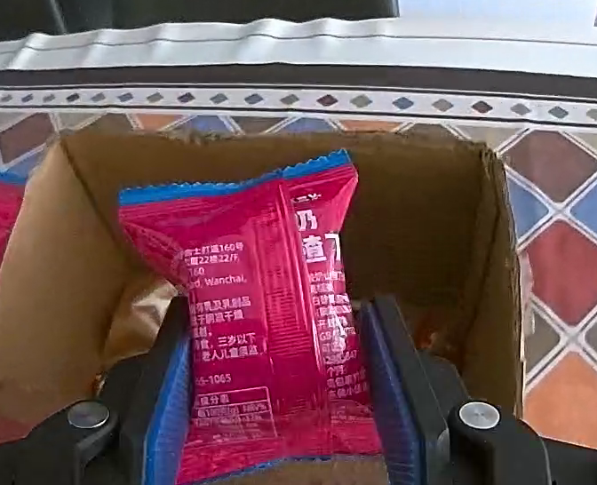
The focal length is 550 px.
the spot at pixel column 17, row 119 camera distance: 55.4 cm.
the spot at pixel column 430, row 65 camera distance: 50.8 cm.
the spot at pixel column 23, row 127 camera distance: 54.4 cm.
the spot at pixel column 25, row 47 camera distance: 66.3 cm.
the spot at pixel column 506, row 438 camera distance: 7.6 cm.
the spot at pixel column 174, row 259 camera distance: 11.6 cm.
